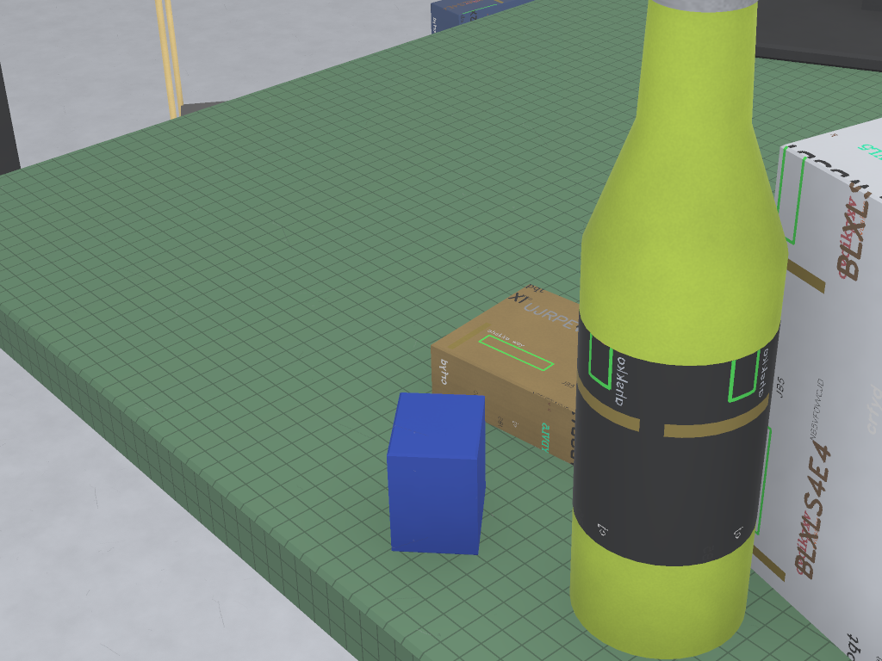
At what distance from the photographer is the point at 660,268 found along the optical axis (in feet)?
1.313

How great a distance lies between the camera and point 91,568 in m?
1.683

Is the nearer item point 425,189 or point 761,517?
point 761,517

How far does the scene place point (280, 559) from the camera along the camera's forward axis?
53.4cm

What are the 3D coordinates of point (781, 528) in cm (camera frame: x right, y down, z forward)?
(11.4, 6.6, 48.5)

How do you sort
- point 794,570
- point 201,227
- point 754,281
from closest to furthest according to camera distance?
point 754,281 → point 794,570 → point 201,227

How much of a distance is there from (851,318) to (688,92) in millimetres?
90

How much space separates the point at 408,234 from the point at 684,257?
33.9cm

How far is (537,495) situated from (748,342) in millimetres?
155

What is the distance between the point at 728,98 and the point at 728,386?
0.277 feet

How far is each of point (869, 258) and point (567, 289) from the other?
0.897 ft

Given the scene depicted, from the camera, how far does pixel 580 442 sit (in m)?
0.455

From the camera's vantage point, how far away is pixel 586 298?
16.74 inches

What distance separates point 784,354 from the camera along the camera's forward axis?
0.457m

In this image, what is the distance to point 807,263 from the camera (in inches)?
17.12

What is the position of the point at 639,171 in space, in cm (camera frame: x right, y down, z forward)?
(5.5, -4.4, 40.0)

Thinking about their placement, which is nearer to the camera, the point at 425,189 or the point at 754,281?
the point at 754,281

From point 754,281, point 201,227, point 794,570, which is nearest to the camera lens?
point 754,281

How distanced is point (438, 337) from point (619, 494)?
0.211m

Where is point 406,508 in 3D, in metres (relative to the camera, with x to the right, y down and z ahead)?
(-0.012, 0.063, 0.509)

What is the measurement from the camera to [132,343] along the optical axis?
0.644 metres

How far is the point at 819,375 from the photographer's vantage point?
444 millimetres
